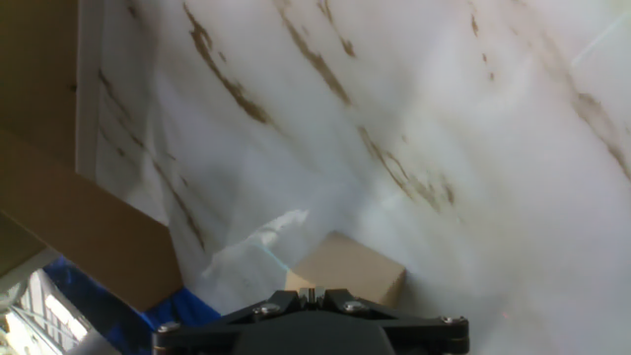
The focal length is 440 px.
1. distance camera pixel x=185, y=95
369 mm
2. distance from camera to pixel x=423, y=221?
282 mm
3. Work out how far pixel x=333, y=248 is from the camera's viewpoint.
307 mm
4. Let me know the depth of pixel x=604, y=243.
227 mm
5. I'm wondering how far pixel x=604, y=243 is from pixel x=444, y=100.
110 mm
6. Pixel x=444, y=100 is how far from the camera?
250 mm
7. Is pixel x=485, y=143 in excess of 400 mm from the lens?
no
